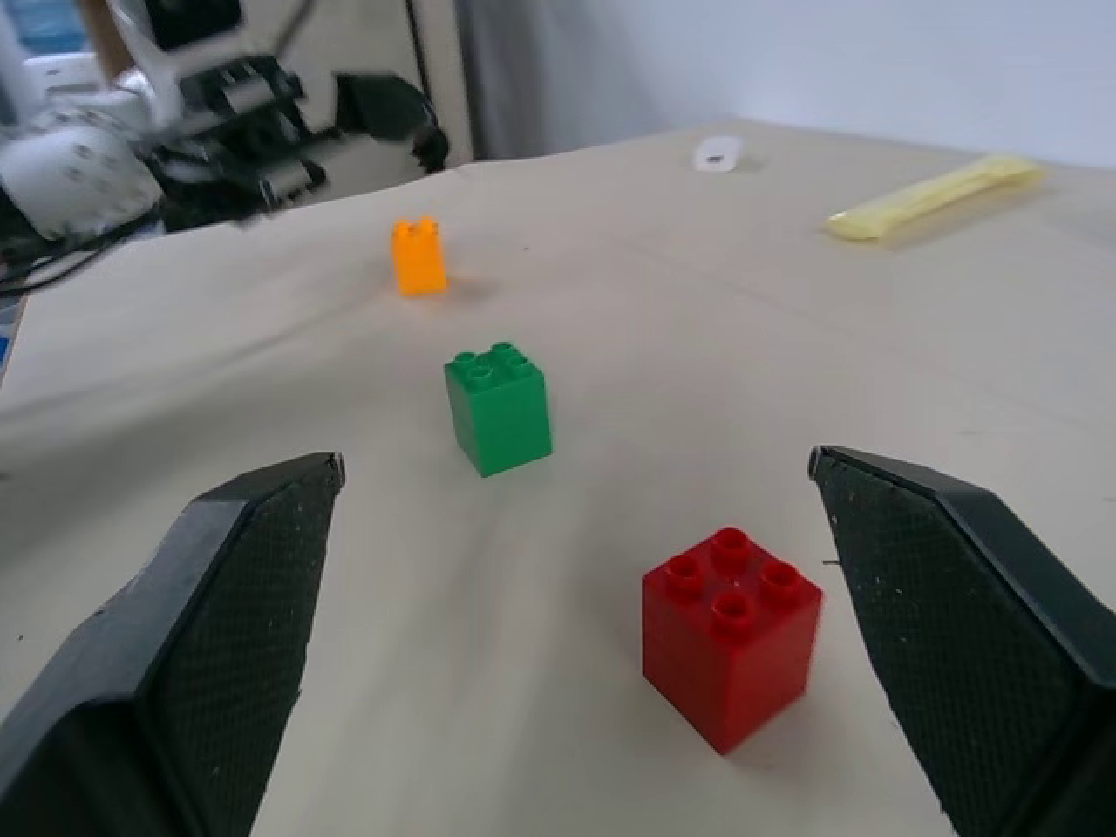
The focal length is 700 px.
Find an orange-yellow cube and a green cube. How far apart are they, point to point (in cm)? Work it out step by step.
Orange-yellow cube: at (417, 255), depth ≈ 43.5 cm
Green cube: at (499, 407), depth ≈ 26.1 cm
Gap across the image ≈ 11.7 cm
Depth gap = 43.5 − 26.1 = 17.4 cm
Straight-line distance = √(gap across the image² + depth gap²) = √(11.7² + 17.4²) = 21.0 cm
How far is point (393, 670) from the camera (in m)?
0.196
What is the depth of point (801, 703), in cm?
17.4
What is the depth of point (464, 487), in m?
0.269
